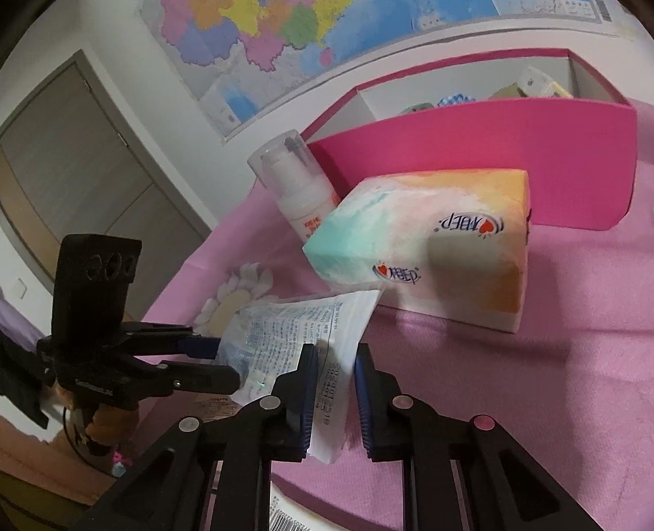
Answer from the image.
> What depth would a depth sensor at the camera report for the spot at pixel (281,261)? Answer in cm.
27.9
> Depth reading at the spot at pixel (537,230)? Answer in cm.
14.2
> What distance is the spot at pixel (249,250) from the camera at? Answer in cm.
34.9
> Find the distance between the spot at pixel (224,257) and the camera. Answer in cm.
38.5
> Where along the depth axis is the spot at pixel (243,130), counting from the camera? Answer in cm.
62.5
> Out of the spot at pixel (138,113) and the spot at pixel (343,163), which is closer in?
spot at pixel (343,163)
